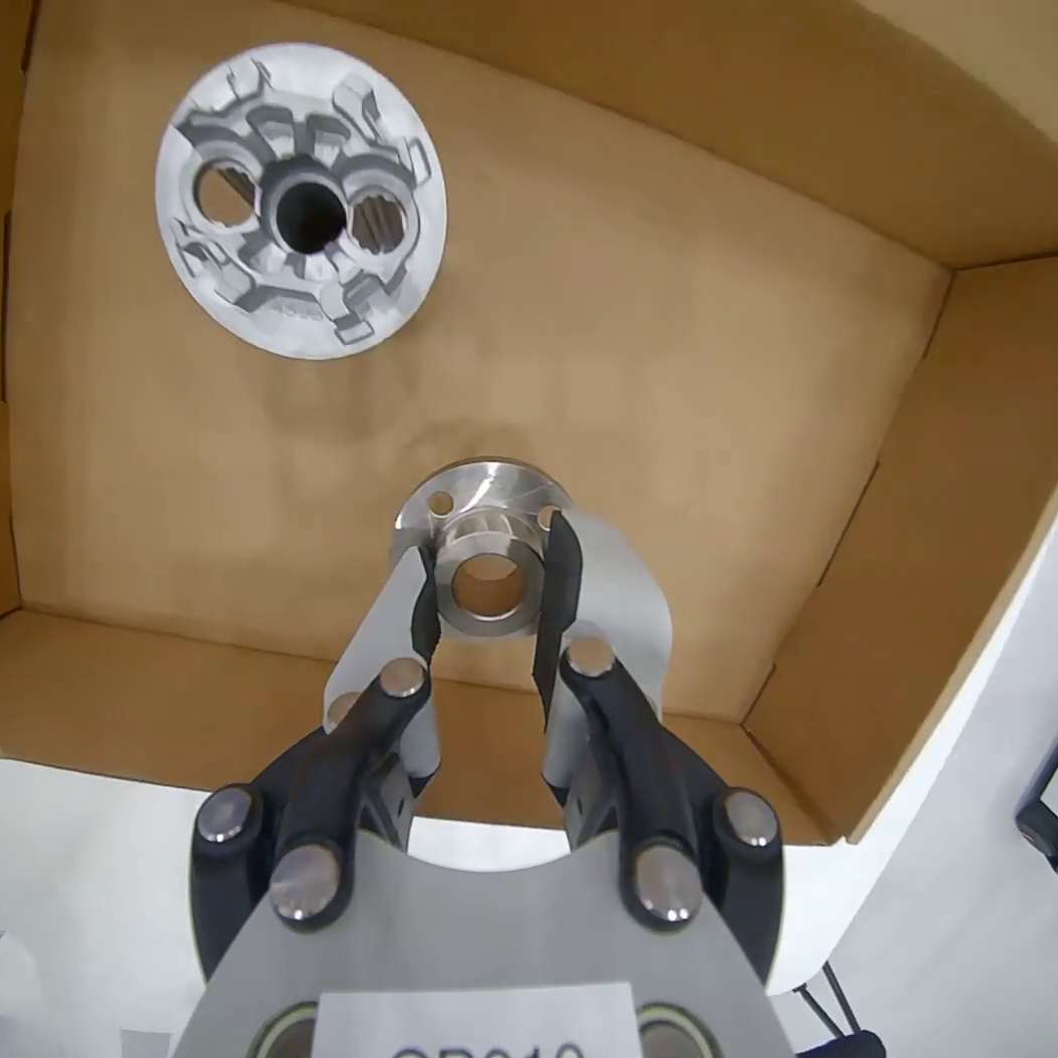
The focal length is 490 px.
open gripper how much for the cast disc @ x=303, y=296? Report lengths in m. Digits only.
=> 0.060
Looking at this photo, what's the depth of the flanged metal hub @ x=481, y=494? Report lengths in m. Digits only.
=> 0.133
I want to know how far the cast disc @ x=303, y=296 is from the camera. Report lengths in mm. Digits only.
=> 106
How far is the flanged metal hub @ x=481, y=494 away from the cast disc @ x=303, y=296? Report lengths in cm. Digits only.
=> 6.3
